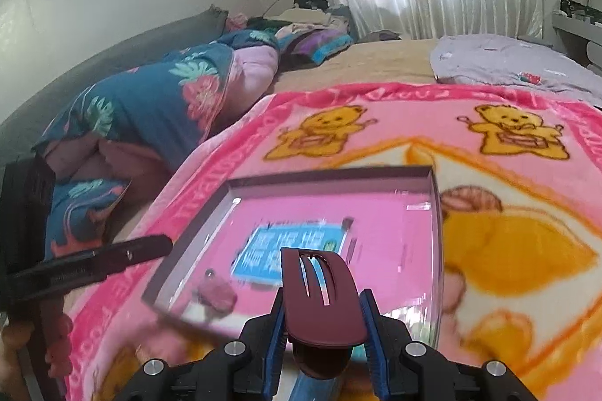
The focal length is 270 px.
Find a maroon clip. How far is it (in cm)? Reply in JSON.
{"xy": [323, 329], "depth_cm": 8.8}
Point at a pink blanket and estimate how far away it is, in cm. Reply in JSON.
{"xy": [532, 275], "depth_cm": 19.8}
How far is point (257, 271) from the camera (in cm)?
29.2
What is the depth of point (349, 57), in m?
1.096
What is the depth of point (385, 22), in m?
1.967
